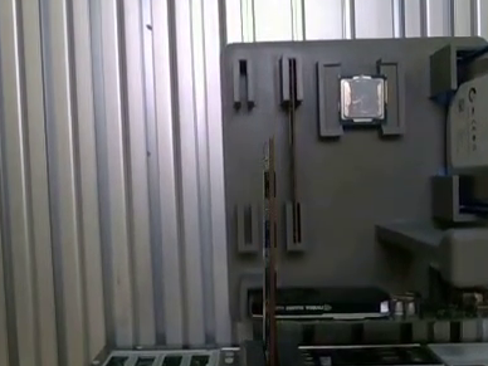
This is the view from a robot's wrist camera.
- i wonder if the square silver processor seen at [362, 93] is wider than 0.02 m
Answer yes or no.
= yes
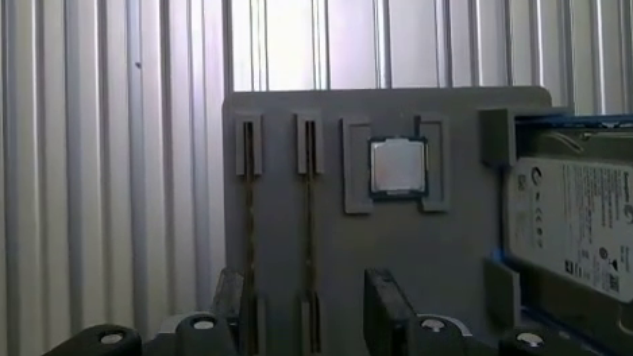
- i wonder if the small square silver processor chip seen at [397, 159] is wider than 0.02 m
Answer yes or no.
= yes
